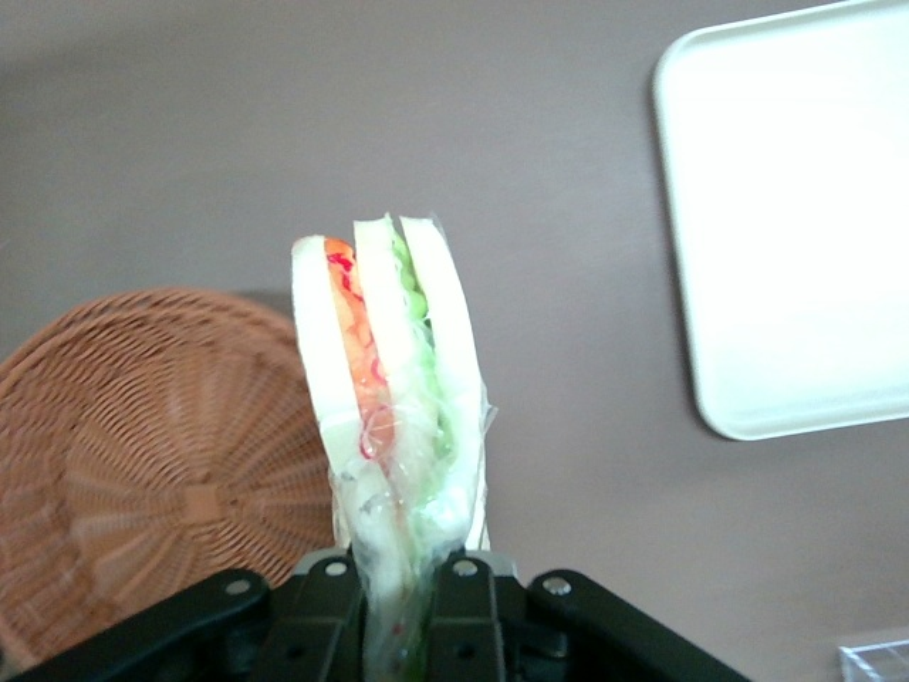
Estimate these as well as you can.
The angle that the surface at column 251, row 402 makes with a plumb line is 89 deg.
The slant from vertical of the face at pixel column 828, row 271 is 89 deg.
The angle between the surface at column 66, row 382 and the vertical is 32 deg.
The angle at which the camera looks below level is 85 deg.
